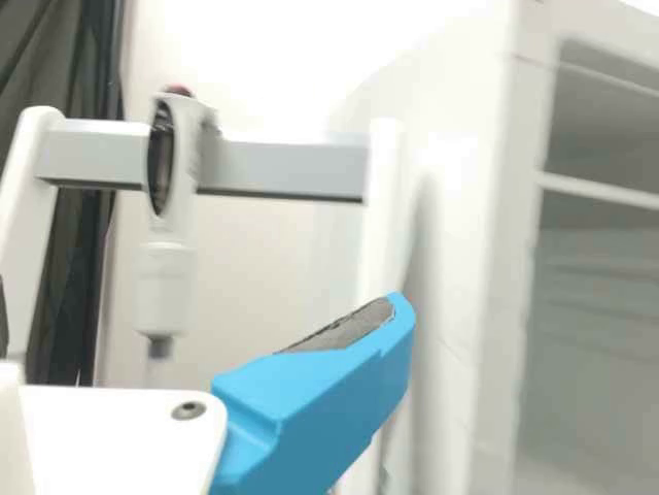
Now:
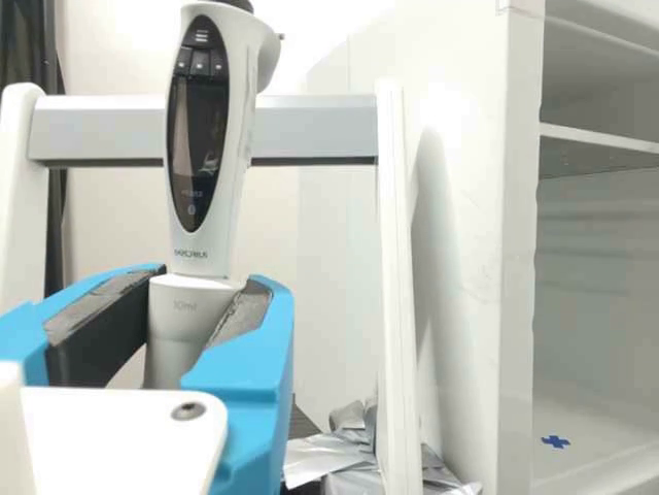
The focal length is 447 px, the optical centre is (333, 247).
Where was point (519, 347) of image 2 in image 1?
[499, 415]
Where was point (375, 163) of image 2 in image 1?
[365, 204]
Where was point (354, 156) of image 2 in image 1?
[344, 195]
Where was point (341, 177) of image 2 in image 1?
[349, 212]
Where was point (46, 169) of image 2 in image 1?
[53, 187]
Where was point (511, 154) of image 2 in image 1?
[500, 206]
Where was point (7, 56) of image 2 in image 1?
[75, 75]
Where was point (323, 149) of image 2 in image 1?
[312, 185]
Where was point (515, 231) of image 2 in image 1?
[501, 288]
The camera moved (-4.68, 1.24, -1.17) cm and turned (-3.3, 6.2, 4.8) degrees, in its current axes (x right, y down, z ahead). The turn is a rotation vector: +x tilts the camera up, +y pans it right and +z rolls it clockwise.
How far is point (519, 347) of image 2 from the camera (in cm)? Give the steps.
In image 1: (499, 415)
Lens distortion: small
Corrected for the turn = (499, 415) rotated by (3.3, -6.2, -4.8) degrees = (455, 369)
Parallax in x = 455 - 519 = -64 px
Pixels from centre = 455 - 333 = 122 px
Depth = (focal length * move right - pixels from centre * move ahead) / parallax = (447 * (-4.68) - 122 * (-1.17)) / (-64) = (-2091.96 - (-142.74)) / (-64) = -1949.22 / (-64) = 30.5 cm
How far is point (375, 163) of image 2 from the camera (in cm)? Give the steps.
In image 1: (365, 204)
Lens distortion: small
Corrected for the turn = (365, 204) rotated by (3.3, -6.2, -4.8) degrees = (312, 177)
Parallax in x = 312 - 375 = -63 px
Pixels from centre = 312 - 333 = -21 px
Depth = (focal length * move right - pixels from centre * move ahead) / parallax = (447 * (-4.68) - (-21) * (-1.17)) / (-63) = (-2091.96 - 24.57) / (-63) = -2116.53 / (-63) = 33.6 cm
